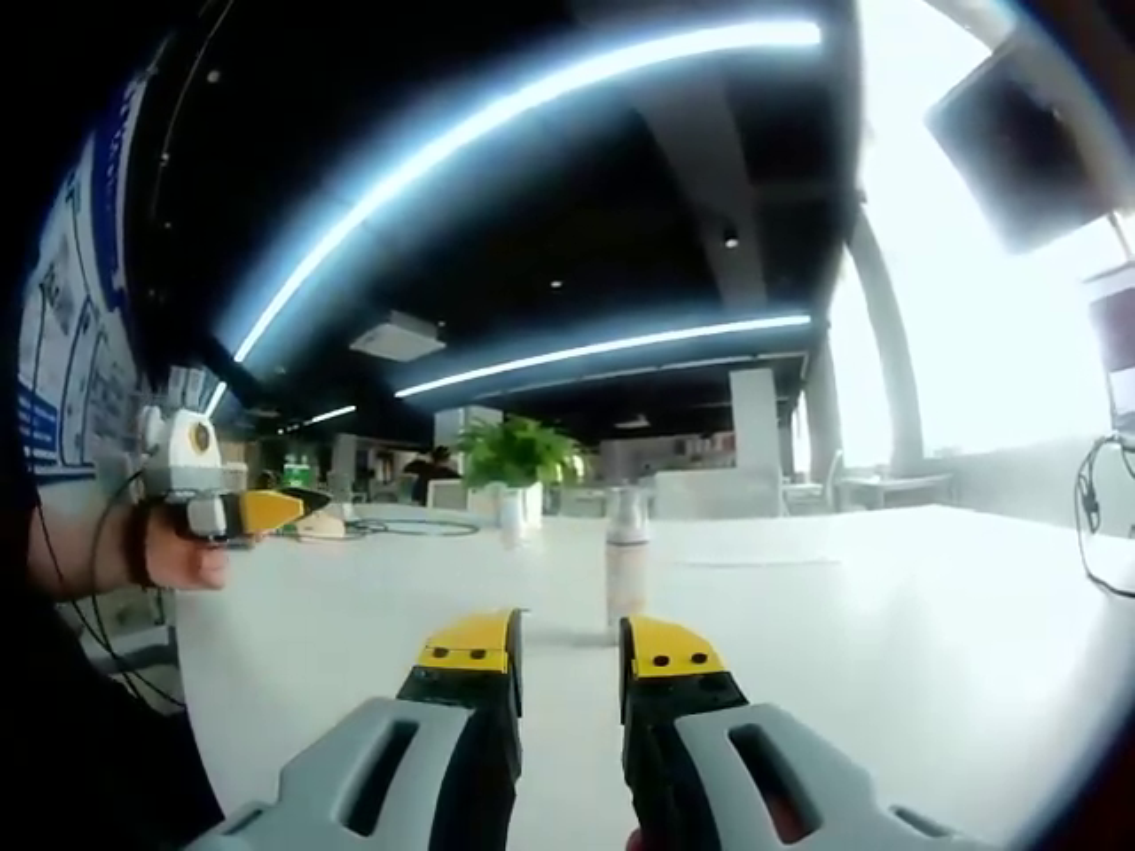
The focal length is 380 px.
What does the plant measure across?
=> About 18.3 cm across.
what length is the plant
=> Roughly 32.0 cm.
